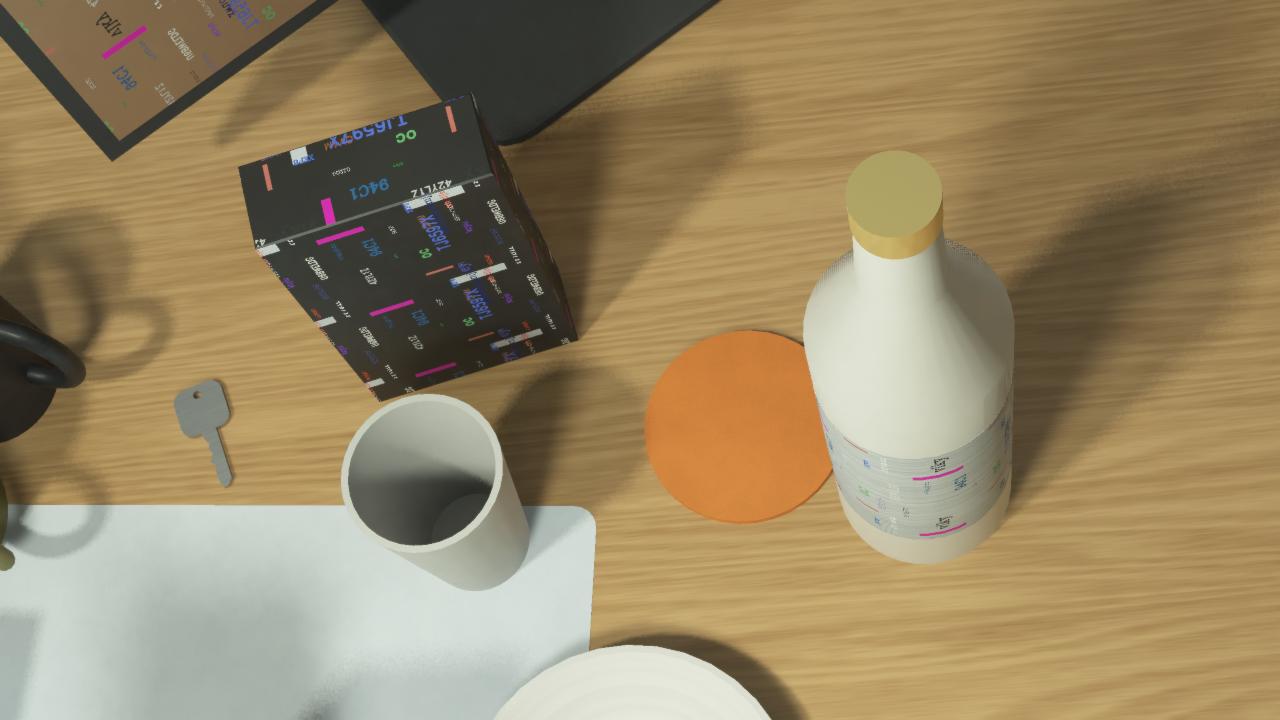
### does the bottle at (913, 370) sit further than 30 cm away from the lens
Write 1 for yes and 0 for no.
1

### Say whether the coaster at (738, 428) is located less than 40 cm from the camera that shot this. Write 1 for yes and 0 for no.
0

### Camera distance of the cup at (437, 491)?
94.4 cm

### Find the depth of the surface at (519, 539).
92.3 cm

